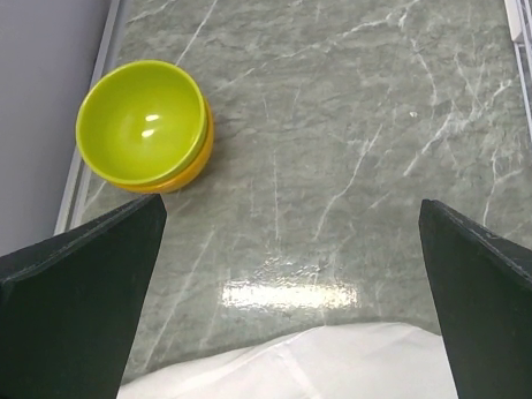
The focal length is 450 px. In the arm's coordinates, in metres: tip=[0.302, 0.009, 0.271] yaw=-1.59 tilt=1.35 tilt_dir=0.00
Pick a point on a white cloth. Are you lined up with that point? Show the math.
White cloth: pixel (357, 375)
Spot straight below the gripper: (322, 313)
Gap right in the image ≈ 0.027 m
Gap up in the image ≈ -0.046 m
Image right, in the arm's axes = (cos(yaw), sin(yaw)) = (cos(-1.59), sin(-1.59)) = (-0.019, -1.000)
Image up, in the arm's axes = (-sin(yaw), cos(yaw)) = (1.000, -0.019)
Move = gap right * image right + gap up * image up = 0.027 * (-0.019, -1.000) + (-0.046) * (1.000, -0.019) = (-0.047, -0.026) m
Goal = tip + move = (0.302, 0.009) + (-0.047, -0.026) = (0.255, -0.017) m
Distance to move = sqrt((-0.047)^2 + (-0.026)^2) = 0.054 m
Lined up (within 0.02 m)? 0.054 >= 0.02, so no
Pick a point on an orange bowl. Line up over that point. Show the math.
Orange bowl: pixel (196, 167)
Spot straight below the gripper: (322, 313)
Gap right in the image ≈ -0.108 m
Gap up in the image ≈ 0.114 m
Image right, in the arm's axes = (cos(yaw), sin(yaw)) = (cos(-1.59), sin(-1.59)) = (-0.019, -1.000)
Image up, in the arm's axes = (-sin(yaw), cos(yaw)) = (1.000, -0.019)
Move = gap right * image right + gap up * image up = -0.108 * (-0.019, -1.000) + 0.114 * (1.000, -0.019) = (0.116, 0.106) m
Goal = tip + move = (0.302, 0.009) + (0.116, 0.106) = (0.418, 0.115) m
Distance to move = sqrt(0.116^2 + 0.106^2) = 0.157 m
Lined up before moving (within 0.02 m)? 0.157 >= 0.02, so no
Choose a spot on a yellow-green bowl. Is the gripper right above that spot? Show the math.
Yellow-green bowl: pixel (142, 119)
Spot straight below the gripper: (322, 313)
Gap right in the image ≈ -0.168 m
Gap up in the image ≈ 0.167 m
Image right, in the arm's axes = (cos(yaw), sin(yaw)) = (cos(-1.59), sin(-1.59)) = (-0.019, -1.000)
Image up, in the arm's axes = (-sin(yaw), cos(yaw)) = (1.000, -0.019)
Move = gap right * image right + gap up * image up = -0.168 * (-0.019, -1.000) + 0.167 * (1.000, -0.019) = (0.170, 0.165) m
Goal = tip + move = (0.302, 0.009) + (0.170, 0.165) = (0.472, 0.174) m
Distance to move = sqrt(0.170^2 + 0.165^2) = 0.237 m
Lined up (within 0.02 m)? 0.237 >= 0.02, so no
